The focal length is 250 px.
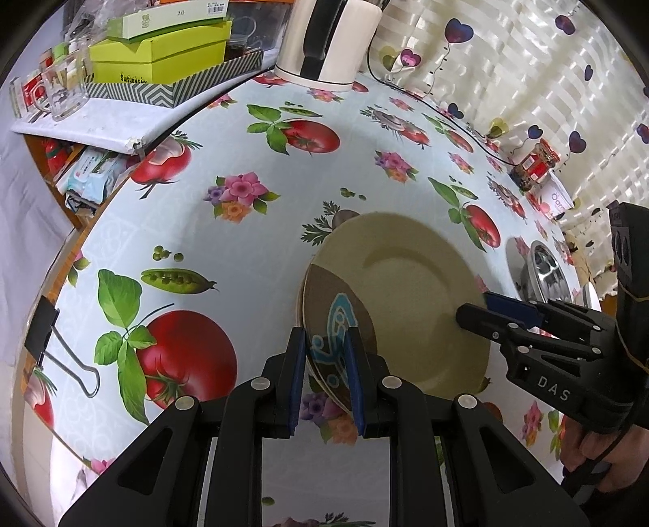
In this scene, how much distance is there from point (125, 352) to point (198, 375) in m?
0.053

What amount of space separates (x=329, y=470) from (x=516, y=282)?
0.975 ft

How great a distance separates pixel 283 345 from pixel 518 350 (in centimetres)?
13.8

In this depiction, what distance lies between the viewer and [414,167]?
281 mm

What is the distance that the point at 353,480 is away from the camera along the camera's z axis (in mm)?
119

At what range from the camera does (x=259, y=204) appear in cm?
19.1

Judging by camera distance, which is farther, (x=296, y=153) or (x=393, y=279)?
(x=296, y=153)

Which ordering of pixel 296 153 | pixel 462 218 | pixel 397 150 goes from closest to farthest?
pixel 296 153
pixel 462 218
pixel 397 150

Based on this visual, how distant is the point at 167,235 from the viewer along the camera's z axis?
15.8cm

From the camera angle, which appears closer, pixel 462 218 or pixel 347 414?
pixel 347 414

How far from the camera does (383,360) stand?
94 mm

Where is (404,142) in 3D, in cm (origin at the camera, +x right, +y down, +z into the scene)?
(11.5, -18.2, 30.5)

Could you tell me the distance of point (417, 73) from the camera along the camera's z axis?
0.403 m

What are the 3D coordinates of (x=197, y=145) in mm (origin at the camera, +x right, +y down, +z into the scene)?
(-125, -127, 203)

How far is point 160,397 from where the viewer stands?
0.372 ft

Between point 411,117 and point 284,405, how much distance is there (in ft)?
1.562

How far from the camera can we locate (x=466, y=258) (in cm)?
23.3
